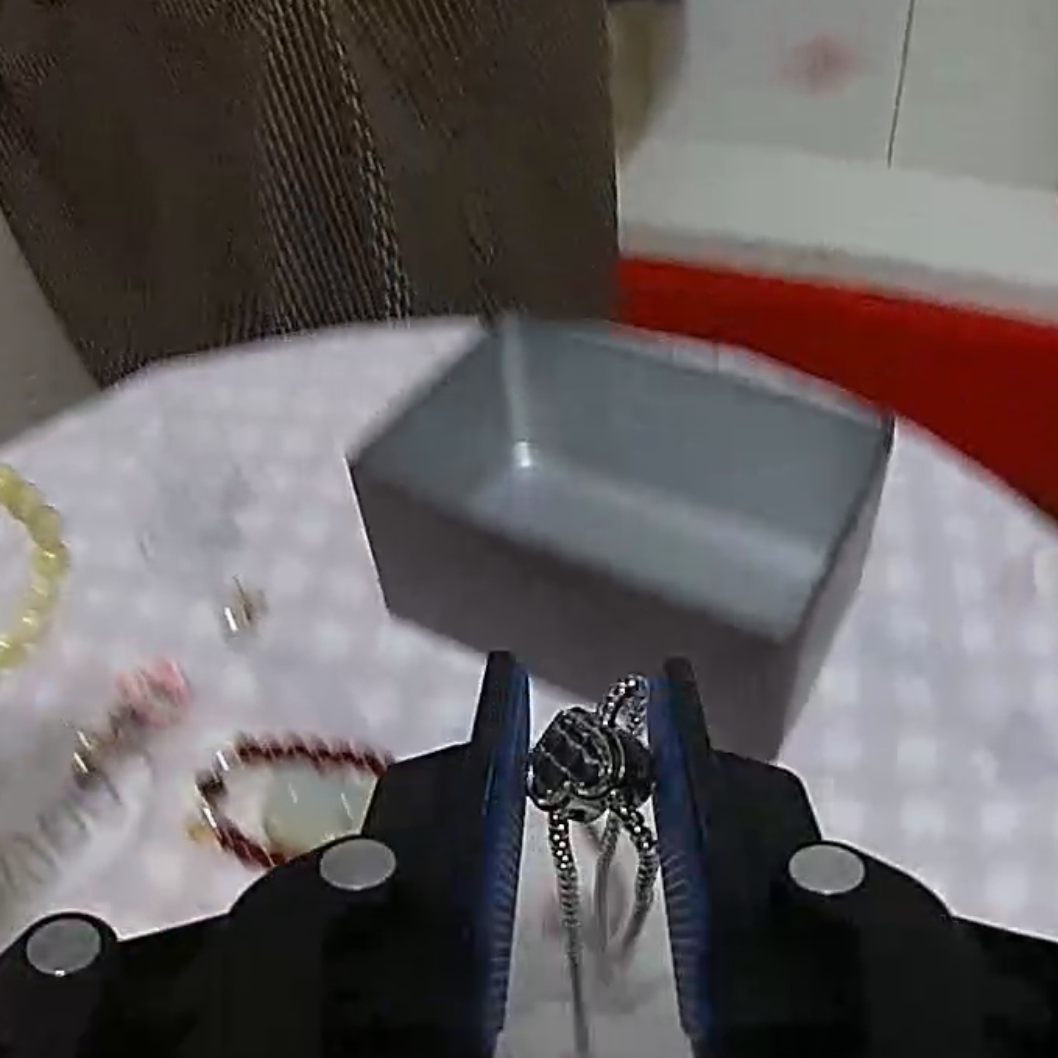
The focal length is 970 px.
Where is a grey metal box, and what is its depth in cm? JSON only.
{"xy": [597, 504], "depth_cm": 35.5}
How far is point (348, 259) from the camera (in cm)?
73.5
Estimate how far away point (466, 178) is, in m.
0.840
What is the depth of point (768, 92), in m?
1.321
